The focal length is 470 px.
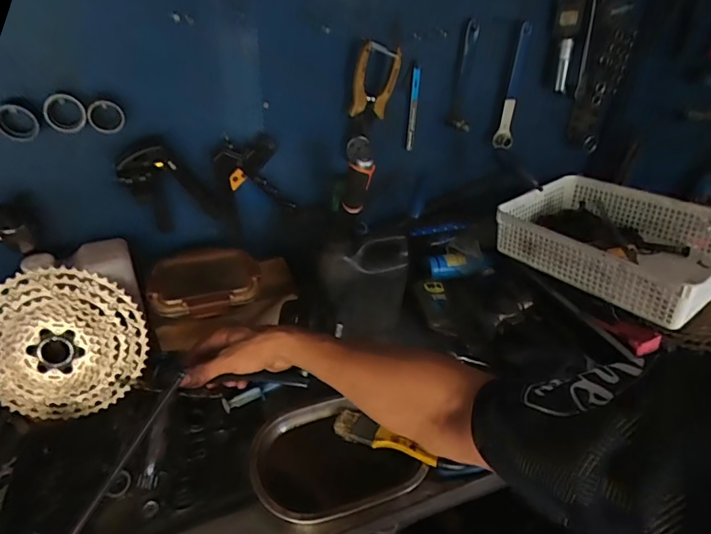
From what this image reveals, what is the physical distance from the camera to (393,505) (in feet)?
1.79

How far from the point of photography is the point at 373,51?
2.064 feet

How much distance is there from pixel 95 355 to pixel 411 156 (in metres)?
0.54

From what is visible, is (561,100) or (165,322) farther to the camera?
(561,100)

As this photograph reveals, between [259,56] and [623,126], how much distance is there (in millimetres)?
685

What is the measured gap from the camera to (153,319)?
0.65 m

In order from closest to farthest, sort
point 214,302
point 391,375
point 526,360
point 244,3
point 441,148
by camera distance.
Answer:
point 391,375 < point 244,3 < point 214,302 < point 526,360 < point 441,148

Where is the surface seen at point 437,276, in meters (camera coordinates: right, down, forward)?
(0.153, 0.018, 0.878)

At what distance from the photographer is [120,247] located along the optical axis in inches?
25.03

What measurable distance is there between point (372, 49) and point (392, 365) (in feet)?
1.38

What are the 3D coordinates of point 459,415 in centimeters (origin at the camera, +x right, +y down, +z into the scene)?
(9.2, 13.0, 41.6)

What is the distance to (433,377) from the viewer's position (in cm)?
42.6

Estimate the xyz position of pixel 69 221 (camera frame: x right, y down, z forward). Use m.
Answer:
(-0.376, -0.060, 0.621)

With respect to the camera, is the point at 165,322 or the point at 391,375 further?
the point at 165,322

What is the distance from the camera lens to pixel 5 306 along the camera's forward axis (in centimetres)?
56.6

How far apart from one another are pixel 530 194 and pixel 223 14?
0.59 m

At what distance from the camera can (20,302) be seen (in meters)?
0.57

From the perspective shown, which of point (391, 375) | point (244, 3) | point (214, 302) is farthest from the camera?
point (214, 302)

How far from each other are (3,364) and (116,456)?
177mm

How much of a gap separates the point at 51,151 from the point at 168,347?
0.981 feet

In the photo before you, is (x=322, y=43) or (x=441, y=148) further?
(x=441, y=148)

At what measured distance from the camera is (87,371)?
598 millimetres

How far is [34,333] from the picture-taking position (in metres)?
0.57
